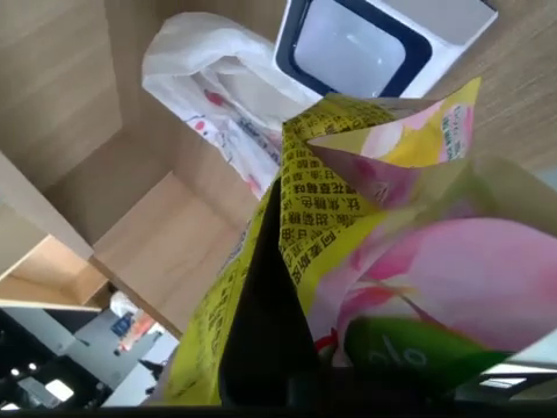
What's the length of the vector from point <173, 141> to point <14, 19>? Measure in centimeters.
35.0 cm
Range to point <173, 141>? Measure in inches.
29.1 in
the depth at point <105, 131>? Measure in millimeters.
766 mm
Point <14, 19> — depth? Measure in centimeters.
40.6 cm
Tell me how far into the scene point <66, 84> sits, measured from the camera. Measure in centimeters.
55.8 cm
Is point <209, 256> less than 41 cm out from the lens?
No
